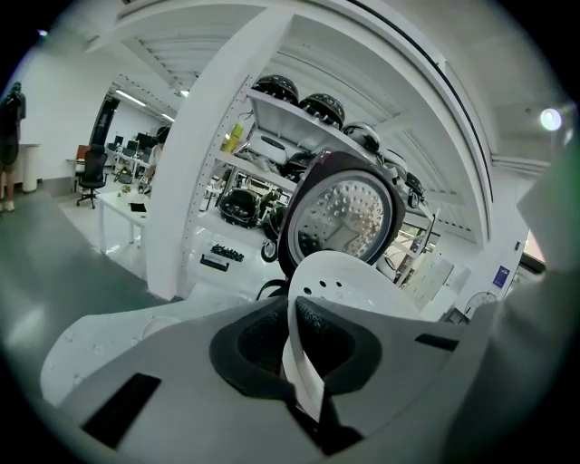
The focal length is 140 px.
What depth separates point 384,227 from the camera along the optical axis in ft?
0.912

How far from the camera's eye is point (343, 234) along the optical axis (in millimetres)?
274

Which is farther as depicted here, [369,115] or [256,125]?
[369,115]

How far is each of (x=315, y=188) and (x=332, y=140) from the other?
0.841 m

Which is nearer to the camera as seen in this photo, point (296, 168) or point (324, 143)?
point (296, 168)

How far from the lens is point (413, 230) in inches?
160.67

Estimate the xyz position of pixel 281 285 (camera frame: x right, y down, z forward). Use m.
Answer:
(-0.017, 0.117, 0.284)

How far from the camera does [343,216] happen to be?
9.95 inches

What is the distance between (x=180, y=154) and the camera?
56.1cm

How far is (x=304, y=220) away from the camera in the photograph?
24.0 cm

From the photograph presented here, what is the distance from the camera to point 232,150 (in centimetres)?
72.6

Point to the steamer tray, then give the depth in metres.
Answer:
(348, 276), 0.172 metres

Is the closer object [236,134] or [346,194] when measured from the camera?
[346,194]

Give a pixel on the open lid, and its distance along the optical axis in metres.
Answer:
[348,214], 0.253 metres

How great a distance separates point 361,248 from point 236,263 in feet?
2.654

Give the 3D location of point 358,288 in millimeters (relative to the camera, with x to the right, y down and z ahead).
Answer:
(96, 79, 170)

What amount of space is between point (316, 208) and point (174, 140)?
0.852 meters

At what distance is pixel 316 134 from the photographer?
2.701ft

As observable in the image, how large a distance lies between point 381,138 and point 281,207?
6.061 ft
